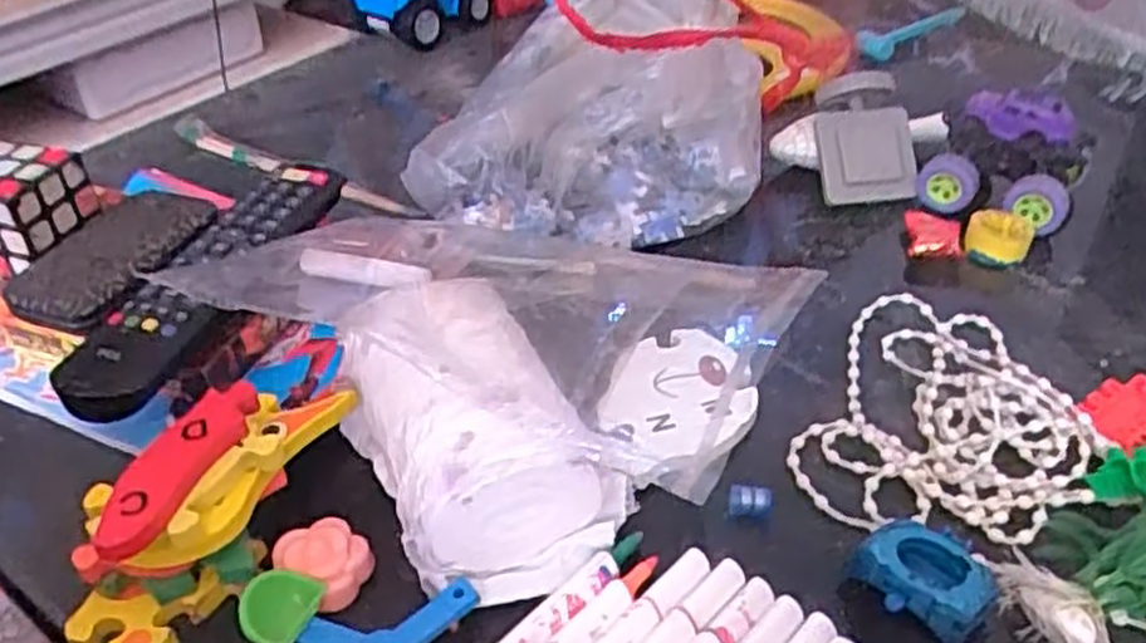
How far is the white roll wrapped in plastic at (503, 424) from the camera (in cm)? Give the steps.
Endpoints: (390, 290), (548, 594)
Actual span ≈ 14.1 cm
Span in the image = sqrt((548 - 390)^2 + (594 - 290)^2) = 343 px
Focal length ≈ 910 px
Depth = focal length * actual span / span in the image = 910 * 14.1 / 343 = 37.4 cm
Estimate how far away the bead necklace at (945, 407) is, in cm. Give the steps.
Endpoints: (821, 423), (1085, 503)
Actual span ≈ 12.3 cm
Span in the image = sqrt((1085 - 821)^2 + (503 - 423)^2) = 276 px
Depth = focal length * actual span / span in the image = 910 * 12.3 / 276 = 40.6 cm
